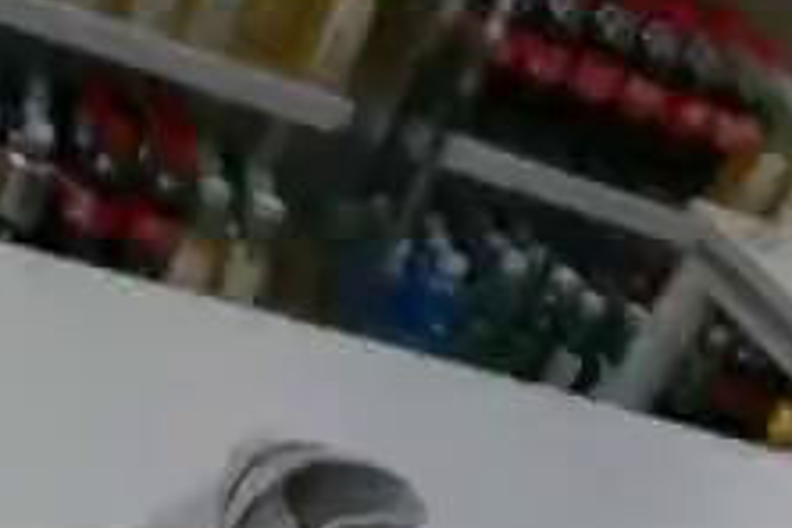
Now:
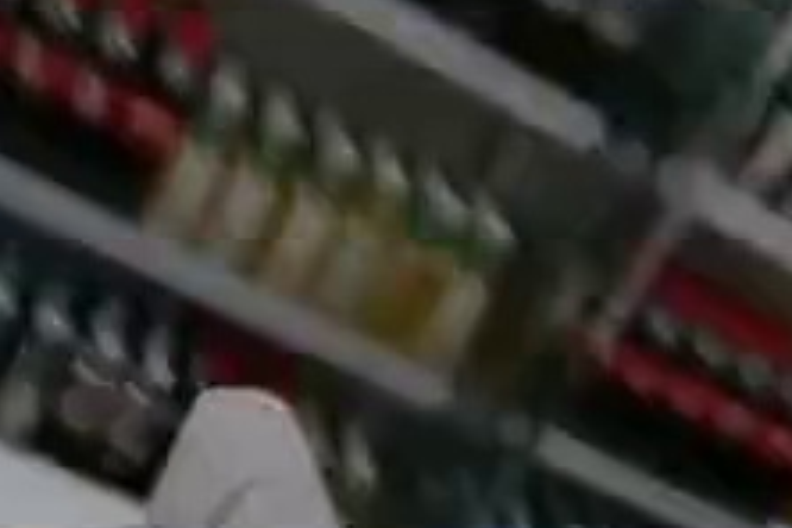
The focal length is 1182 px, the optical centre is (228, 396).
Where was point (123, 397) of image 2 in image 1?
[5, 166]
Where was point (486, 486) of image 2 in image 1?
[400, 206]
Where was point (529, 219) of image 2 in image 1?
out of view
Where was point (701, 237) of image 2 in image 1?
out of view
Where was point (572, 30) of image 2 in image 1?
out of view
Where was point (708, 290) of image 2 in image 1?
out of view
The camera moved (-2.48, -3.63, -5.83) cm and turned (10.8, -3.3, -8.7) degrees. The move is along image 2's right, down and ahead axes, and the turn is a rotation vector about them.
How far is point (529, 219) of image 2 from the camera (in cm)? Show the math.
Same point in image 1: out of view, so can't triangulate
Depth by eye ≈ 140.0 cm
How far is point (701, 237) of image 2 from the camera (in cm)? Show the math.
Same point in image 1: out of view, so can't triangulate
Depth by eye ≈ 167.6 cm
